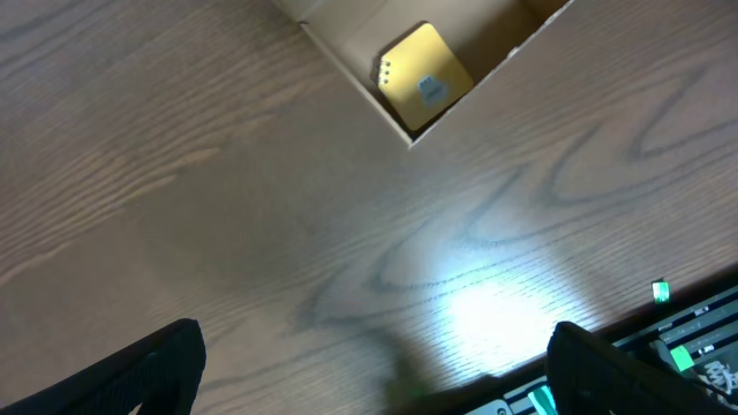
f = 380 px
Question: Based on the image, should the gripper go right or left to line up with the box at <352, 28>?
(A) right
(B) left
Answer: (B)

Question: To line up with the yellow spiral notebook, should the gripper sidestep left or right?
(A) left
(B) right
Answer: (B)

